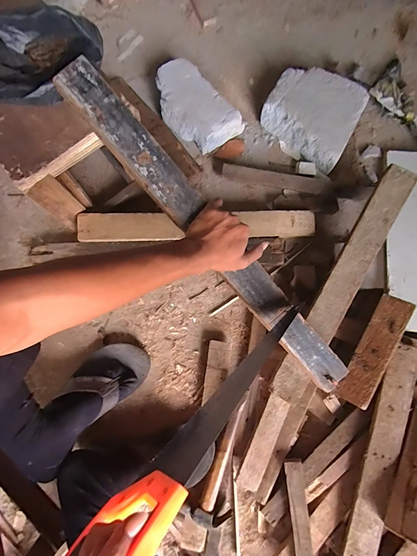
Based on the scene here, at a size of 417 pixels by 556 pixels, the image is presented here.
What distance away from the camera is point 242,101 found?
28.76 inches

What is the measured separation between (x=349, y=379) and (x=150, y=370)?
0.391m

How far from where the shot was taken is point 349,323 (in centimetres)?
60.7

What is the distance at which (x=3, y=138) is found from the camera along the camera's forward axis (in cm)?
47.6

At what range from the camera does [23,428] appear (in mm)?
472

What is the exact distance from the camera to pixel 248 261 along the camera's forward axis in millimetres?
465

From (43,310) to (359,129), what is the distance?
2.560ft

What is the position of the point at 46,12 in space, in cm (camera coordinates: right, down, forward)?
(-22.9, -37.6, 42.0)

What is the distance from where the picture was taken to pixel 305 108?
25.40 inches

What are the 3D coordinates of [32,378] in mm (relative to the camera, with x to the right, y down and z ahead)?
(-368, 210, 618)

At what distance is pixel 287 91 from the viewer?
658 mm

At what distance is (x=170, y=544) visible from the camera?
604 millimetres

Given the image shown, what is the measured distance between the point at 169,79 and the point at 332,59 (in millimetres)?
435

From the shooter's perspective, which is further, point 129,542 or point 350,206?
point 350,206

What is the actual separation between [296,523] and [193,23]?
1.154 m

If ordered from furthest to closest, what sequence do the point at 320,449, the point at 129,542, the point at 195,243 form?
the point at 320,449, the point at 195,243, the point at 129,542

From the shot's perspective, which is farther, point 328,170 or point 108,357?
point 328,170

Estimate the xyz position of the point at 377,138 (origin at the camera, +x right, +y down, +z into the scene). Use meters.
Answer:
(0.401, -0.332, 0.704)

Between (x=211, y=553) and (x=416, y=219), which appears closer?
(x=211, y=553)

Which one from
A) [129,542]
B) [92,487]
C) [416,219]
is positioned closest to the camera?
[129,542]

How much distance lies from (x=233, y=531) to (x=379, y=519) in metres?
0.265

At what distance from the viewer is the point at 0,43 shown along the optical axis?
438 millimetres

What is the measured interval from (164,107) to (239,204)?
0.911 feet
